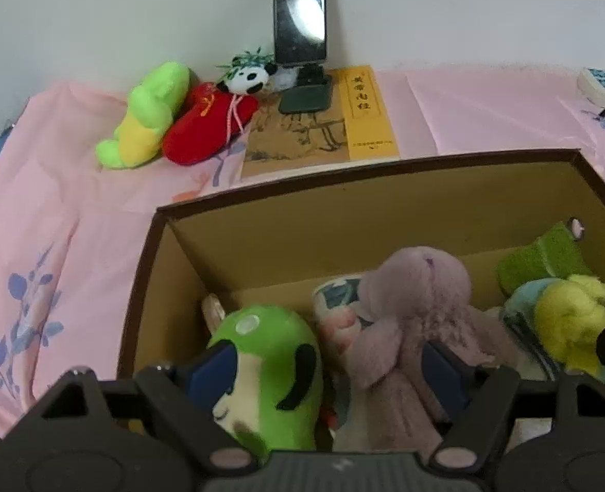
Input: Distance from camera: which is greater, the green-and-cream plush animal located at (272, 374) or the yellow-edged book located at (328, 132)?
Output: the yellow-edged book
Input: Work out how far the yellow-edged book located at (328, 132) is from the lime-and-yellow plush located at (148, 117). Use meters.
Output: ~0.23 meters
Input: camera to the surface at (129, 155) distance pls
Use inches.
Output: ~19 inches
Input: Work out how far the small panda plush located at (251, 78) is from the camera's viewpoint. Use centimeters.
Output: ~47 centimeters
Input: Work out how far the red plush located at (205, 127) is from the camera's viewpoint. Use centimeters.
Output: ~47 centimeters
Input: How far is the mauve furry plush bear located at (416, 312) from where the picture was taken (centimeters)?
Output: ~20 centimeters
